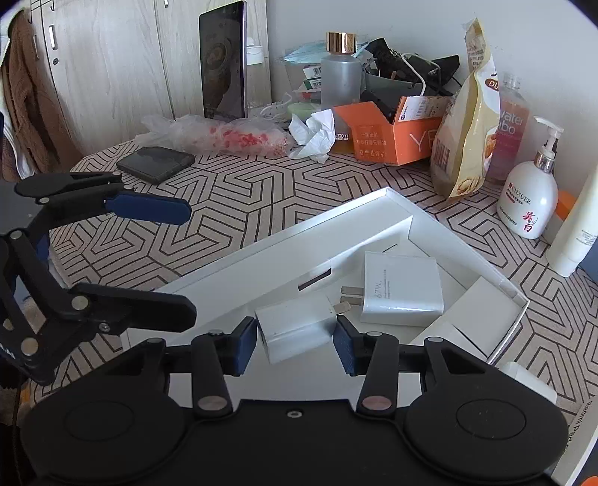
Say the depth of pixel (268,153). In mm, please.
Roughly 379mm.
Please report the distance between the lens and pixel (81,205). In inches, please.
5.4in from the camera.
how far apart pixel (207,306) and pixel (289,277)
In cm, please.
Best guess: 6.1cm.
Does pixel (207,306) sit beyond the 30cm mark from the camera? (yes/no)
No.
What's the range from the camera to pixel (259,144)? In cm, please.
The camera is 37.1cm from pixel (259,144).
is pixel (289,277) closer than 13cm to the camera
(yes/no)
No.
